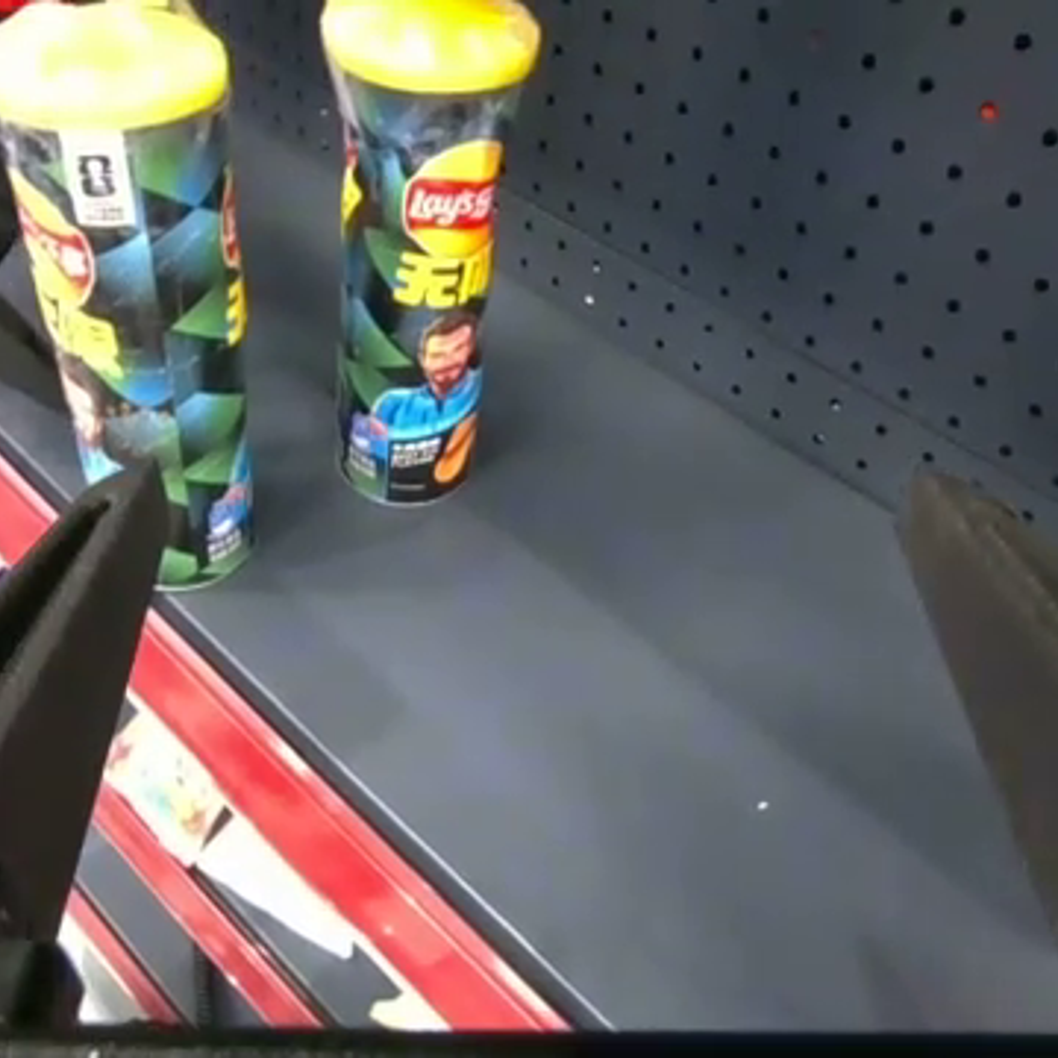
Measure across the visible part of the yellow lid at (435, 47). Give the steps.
Actual size ≈ 6.6 cm
Edge pixels: (327, 47), (539, 47)
Apparent size = 539 - 327 = 212 px
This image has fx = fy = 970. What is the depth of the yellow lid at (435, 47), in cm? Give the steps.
Depth = focal length · actual size / apparent size = 970 · 6.6 / 212 = 30.2 cm
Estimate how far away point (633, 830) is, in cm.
35.4
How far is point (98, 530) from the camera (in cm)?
10.8
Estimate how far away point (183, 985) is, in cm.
106.4
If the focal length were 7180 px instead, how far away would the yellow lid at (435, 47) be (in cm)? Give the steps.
Depth = focal length · actual size / apparent size = 7180 · 6.6 / 212 = 223.5 cm
